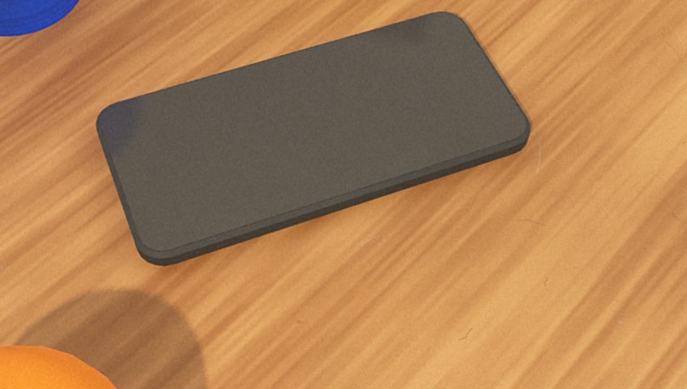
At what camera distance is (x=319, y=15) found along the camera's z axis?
423 mm

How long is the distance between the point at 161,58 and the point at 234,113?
4.7 cm

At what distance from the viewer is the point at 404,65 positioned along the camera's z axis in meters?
0.40

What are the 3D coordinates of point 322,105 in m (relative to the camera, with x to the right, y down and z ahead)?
(-0.008, -0.033, 0.384)

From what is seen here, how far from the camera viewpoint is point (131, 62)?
40.6 cm

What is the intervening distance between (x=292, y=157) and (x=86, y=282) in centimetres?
8.4

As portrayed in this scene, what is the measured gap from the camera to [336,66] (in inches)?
15.58

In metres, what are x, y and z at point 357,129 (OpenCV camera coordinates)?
(0.005, -0.024, 0.378)

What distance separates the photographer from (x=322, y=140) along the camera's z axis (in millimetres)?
375

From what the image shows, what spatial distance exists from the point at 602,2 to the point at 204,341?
22.2 centimetres

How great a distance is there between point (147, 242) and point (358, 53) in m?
0.11

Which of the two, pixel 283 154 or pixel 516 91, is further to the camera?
pixel 516 91

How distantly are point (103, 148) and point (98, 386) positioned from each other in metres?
0.12

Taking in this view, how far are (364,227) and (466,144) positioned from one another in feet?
0.16

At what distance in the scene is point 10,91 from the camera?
396 mm

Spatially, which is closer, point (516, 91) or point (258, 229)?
point (258, 229)

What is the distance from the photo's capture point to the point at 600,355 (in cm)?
33.6

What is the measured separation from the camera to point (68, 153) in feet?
1.25

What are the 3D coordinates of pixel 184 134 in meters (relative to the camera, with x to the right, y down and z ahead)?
(-0.058, -0.022, 0.375)

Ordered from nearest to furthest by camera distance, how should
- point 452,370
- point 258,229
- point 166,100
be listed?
point 452,370, point 258,229, point 166,100

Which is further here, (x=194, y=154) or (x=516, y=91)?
(x=516, y=91)

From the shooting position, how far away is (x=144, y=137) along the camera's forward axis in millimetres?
374

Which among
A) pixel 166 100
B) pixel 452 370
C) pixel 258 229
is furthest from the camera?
pixel 166 100
